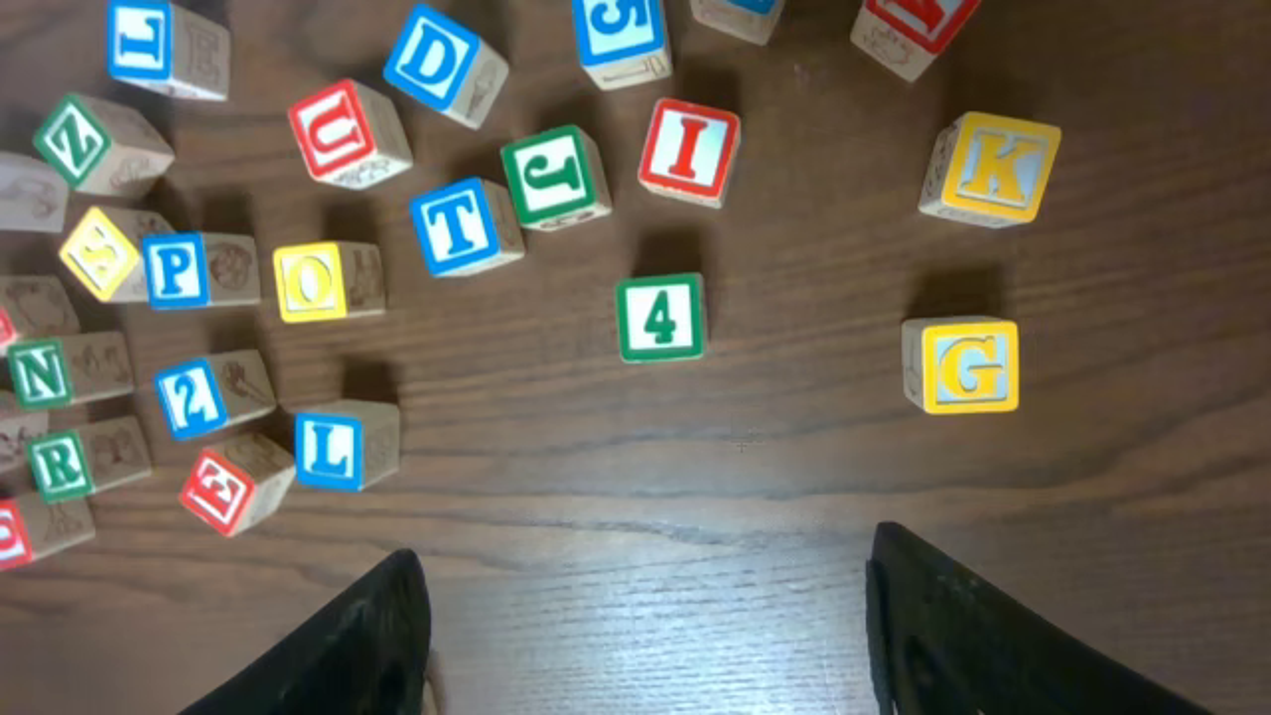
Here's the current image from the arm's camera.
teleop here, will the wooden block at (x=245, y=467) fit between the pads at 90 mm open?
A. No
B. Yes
B. Yes

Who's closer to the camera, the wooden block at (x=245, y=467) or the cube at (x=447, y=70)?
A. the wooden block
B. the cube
B. the cube

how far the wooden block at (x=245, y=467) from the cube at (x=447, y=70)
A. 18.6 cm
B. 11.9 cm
A. 18.6 cm

